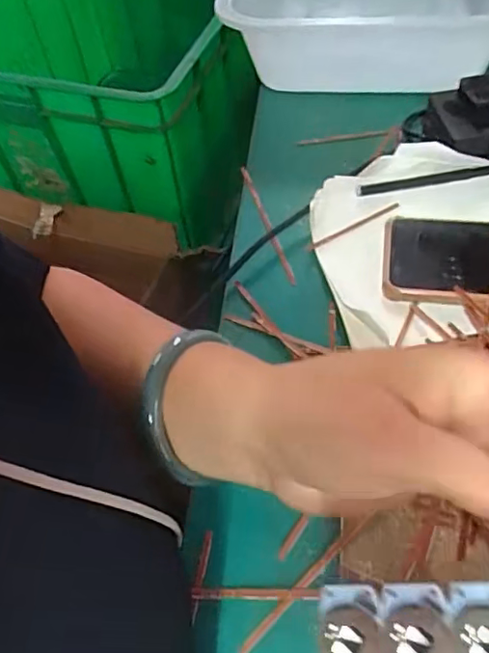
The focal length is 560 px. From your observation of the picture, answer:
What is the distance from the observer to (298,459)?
8.04 inches

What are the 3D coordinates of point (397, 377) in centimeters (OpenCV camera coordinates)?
(5.4, 1.8, 19.6)

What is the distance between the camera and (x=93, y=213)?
856 mm

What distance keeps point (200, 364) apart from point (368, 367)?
3.19 inches

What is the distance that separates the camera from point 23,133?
0.781 metres

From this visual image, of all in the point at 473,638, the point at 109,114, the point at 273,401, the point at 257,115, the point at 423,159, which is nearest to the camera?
the point at 473,638

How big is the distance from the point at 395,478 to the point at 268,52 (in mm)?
468

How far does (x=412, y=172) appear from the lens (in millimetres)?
461

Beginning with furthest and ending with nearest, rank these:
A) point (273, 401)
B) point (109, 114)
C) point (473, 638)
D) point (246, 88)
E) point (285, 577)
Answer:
point (246, 88)
point (109, 114)
point (285, 577)
point (273, 401)
point (473, 638)

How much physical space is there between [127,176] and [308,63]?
0.344 meters

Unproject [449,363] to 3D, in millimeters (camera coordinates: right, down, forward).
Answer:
(72, 13, 195)

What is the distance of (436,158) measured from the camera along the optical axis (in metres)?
0.455

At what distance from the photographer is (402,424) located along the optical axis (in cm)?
18.7

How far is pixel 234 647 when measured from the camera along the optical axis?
0.291 meters

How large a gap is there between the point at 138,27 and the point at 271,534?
1272 mm

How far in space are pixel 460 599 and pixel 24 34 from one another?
1.182m

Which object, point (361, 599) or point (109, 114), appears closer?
point (361, 599)

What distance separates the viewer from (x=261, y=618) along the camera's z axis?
29.6cm

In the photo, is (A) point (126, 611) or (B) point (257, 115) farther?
(B) point (257, 115)

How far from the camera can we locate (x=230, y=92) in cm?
93.0

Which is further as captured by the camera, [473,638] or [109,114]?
[109,114]

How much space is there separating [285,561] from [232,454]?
0.353 feet

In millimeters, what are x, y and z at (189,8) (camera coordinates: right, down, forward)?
(-120, -692, 1178)
